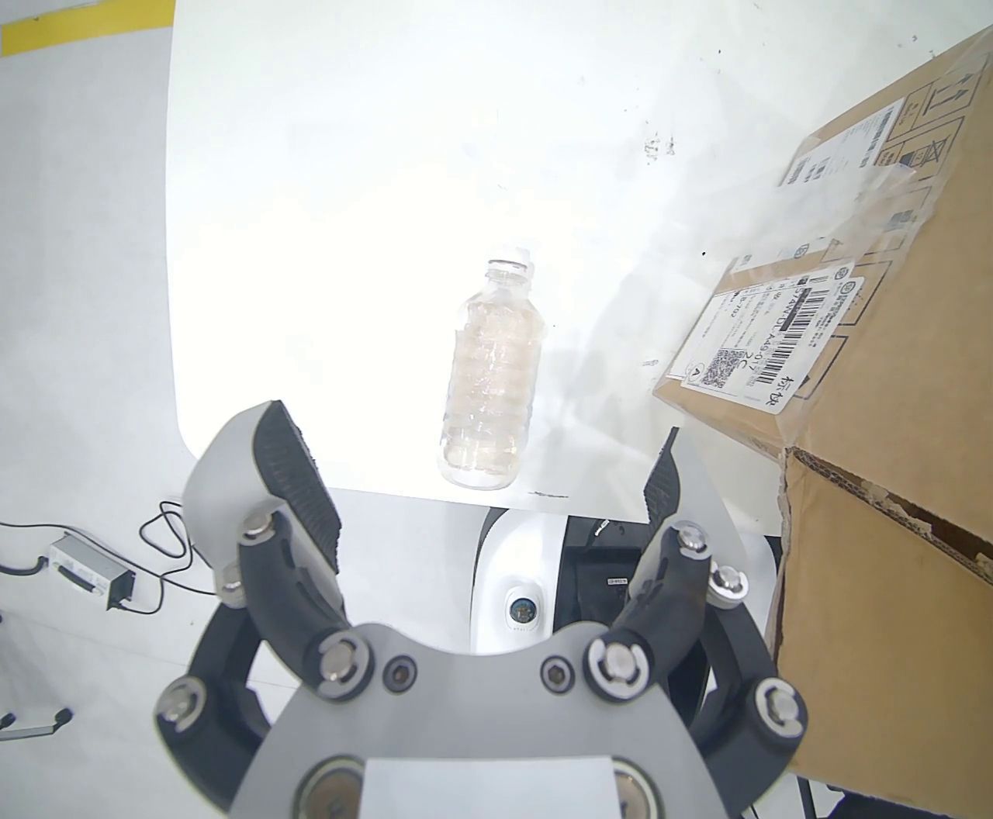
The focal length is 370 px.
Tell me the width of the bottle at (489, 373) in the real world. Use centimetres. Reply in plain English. Side to side, the width of the bottle at (489, 373) is about 6.5 cm.
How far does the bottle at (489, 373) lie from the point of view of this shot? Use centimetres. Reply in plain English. Along the camera's viewing axis, the bottle at (489, 373) is 27.1 cm out.
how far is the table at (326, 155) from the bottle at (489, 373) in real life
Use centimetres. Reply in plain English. A string stretched from the bottle at (489, 373) to the table at (326, 155) would measure 22.5 cm.
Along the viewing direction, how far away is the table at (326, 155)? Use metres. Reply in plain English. The camera sees the table at (326, 155) at a depth of 0.291 m.
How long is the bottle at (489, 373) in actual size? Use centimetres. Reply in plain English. Tip to tip, the bottle at (489, 373) measures about 20.2 cm.
